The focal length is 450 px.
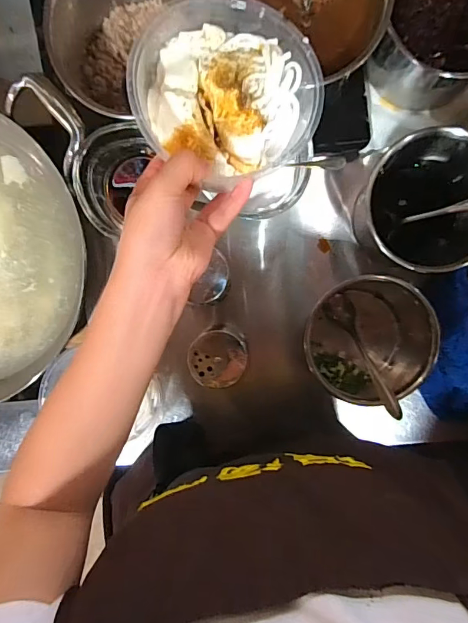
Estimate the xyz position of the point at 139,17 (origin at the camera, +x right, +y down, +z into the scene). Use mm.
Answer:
(-106, -326, 531)

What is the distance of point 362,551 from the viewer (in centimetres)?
22.8

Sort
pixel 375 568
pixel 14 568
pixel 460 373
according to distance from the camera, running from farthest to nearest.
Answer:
pixel 460 373, pixel 14 568, pixel 375 568

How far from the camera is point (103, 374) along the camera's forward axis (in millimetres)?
306

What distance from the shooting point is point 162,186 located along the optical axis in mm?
295

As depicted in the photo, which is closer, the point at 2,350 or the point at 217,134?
the point at 217,134

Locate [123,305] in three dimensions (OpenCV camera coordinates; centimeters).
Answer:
(-7.4, -0.3, 29.8)

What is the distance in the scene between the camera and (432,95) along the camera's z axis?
21.28 inches

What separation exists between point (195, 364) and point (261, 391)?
11.04 inches

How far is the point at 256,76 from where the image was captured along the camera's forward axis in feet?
1.220

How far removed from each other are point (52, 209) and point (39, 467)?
14.13 inches

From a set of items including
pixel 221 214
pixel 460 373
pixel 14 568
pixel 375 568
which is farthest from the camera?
pixel 460 373

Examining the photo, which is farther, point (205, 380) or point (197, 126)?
point (205, 380)

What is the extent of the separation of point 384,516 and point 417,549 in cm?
2.6

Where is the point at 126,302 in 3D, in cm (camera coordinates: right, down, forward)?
(-7.2, -0.5, 29.8)

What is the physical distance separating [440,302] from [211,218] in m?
0.314

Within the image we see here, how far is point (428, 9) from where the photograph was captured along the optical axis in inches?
20.73

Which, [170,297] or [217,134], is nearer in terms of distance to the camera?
[170,297]

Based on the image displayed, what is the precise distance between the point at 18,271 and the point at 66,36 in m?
0.266

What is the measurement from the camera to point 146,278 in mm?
295

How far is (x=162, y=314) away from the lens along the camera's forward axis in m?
0.305

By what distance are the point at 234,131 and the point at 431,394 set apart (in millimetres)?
396

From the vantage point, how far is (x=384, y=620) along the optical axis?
196 mm
